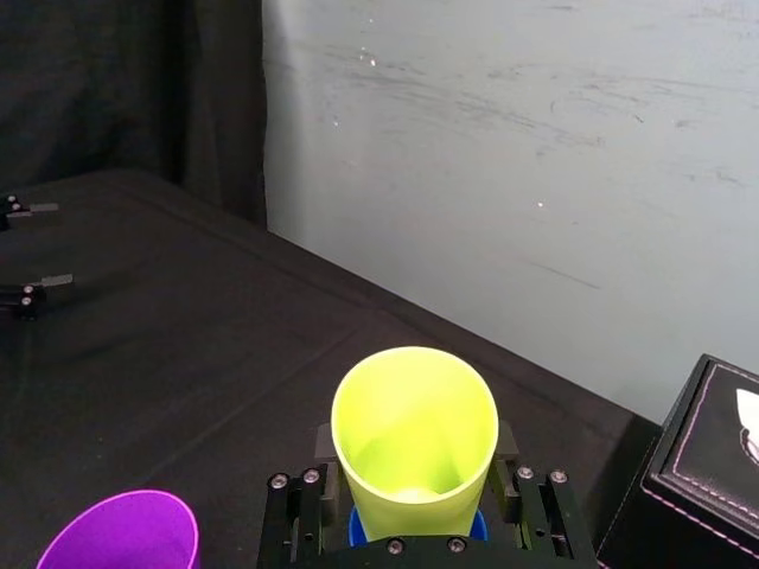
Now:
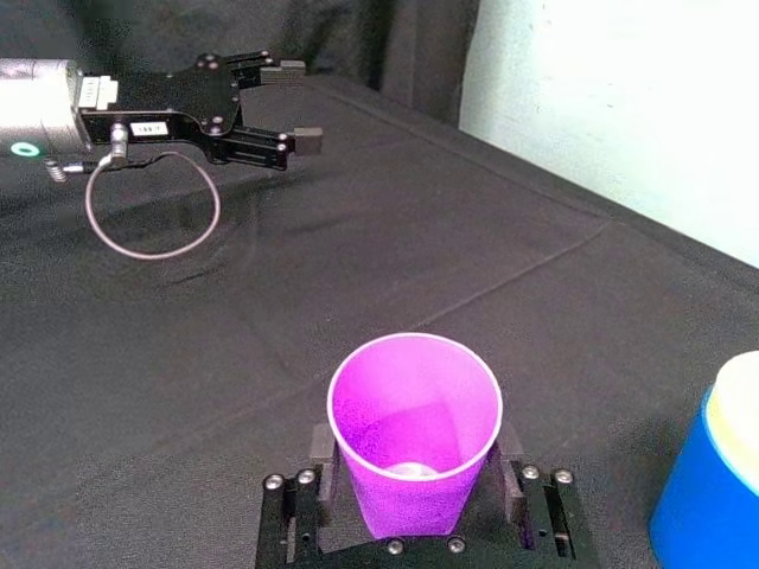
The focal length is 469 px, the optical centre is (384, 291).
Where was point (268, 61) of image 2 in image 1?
[15, 206]
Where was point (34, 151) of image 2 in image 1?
out of view
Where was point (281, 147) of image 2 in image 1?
[26, 301]
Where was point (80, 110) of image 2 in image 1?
out of view
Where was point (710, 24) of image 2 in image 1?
[448, 130]
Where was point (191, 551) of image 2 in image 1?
out of view
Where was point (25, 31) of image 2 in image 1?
out of view
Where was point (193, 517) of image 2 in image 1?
out of view
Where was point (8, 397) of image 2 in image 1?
out of view
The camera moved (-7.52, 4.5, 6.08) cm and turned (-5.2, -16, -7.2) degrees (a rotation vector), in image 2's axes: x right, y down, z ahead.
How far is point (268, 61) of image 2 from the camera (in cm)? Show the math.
Match in image 1: (15, 206)
Lens distortion: small
Without the rotation = (15, 206) rotated by (5.2, 16, 7.2) degrees = (200, 145)
Shift in y = 145 − 61 = 84 px
Pixels from centre = 145 − 291 = -146 px
Depth = (focal length × move down − pixels from centre × move ahead) ÷ shift = (469 × 4.5 − (-146) × 6.08) ÷ 84 = (2110.5 − (-887.68)) ÷ 84 = 2998.18 ÷ 84 = 35.7 cm
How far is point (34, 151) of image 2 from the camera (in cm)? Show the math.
Match in image 1: out of view, so can't triangulate
Depth ≈ 28.9 cm
